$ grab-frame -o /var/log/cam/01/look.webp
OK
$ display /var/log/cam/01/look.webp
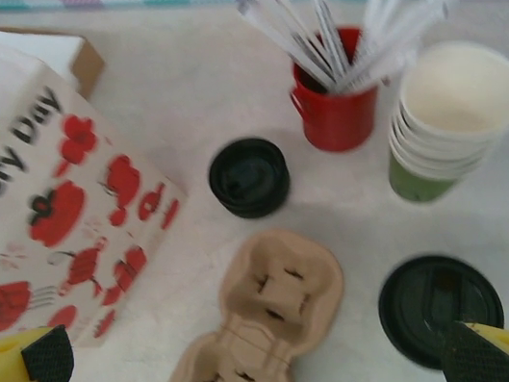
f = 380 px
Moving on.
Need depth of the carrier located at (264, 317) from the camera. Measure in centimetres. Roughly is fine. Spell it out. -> Thirty-six centimetres
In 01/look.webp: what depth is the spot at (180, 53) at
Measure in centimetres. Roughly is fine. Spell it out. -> Sixty centimetres
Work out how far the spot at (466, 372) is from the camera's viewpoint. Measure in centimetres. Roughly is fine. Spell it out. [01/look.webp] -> Eight centimetres
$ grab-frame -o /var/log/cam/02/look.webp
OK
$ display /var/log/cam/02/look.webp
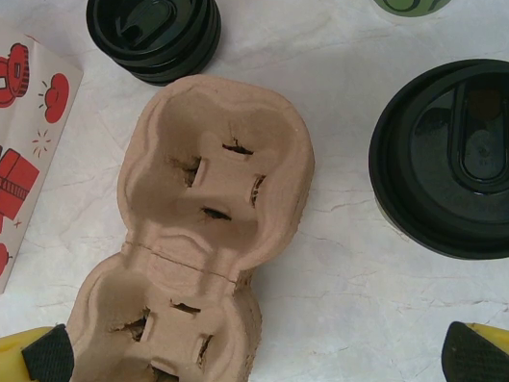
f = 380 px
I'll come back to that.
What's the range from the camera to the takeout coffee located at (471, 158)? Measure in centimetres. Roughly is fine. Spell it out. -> Sixteen centimetres
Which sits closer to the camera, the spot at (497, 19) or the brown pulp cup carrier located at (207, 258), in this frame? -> The brown pulp cup carrier located at (207, 258)
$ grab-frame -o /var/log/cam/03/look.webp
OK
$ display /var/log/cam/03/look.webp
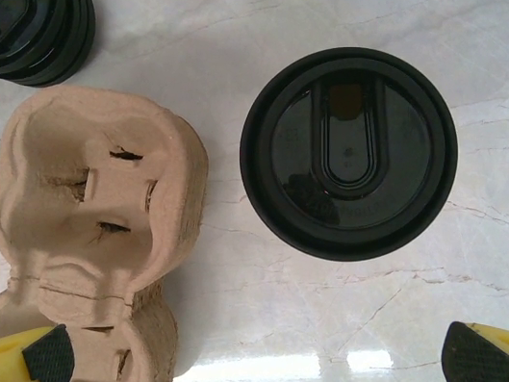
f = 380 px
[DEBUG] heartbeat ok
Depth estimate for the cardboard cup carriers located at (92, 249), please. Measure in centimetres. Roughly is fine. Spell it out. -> Twenty-one centimetres
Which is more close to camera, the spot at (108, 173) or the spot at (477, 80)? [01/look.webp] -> The spot at (477, 80)
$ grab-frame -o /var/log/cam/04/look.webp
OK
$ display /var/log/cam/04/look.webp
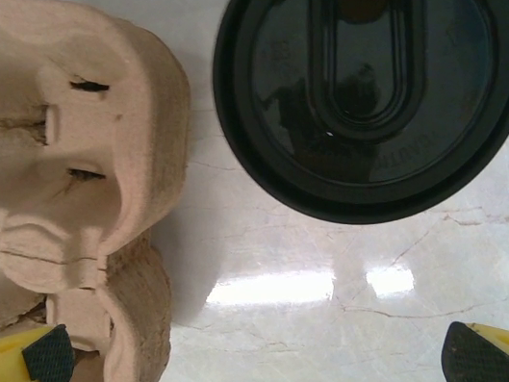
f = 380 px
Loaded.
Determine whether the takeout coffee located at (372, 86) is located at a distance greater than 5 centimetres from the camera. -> Yes
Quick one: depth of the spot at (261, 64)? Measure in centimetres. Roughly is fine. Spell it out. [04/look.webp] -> Ten centimetres
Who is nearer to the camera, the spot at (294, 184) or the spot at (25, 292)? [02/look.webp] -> The spot at (294, 184)
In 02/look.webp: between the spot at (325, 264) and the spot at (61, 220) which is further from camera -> The spot at (61, 220)
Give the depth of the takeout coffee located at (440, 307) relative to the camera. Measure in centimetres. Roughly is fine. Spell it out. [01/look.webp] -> Twenty-eight centimetres
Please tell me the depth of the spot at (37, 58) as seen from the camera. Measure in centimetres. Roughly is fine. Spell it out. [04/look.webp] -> Seventeen centimetres
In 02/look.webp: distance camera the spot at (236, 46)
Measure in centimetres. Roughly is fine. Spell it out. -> Thirty-two centimetres
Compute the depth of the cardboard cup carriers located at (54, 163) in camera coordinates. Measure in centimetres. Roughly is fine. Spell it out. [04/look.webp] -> Twenty centimetres
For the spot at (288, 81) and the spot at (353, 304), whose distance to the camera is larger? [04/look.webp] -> The spot at (353, 304)
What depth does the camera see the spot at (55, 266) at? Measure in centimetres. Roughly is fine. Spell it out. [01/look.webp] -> Thirty-two centimetres
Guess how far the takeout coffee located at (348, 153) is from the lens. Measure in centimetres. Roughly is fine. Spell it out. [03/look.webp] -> Fifteen centimetres
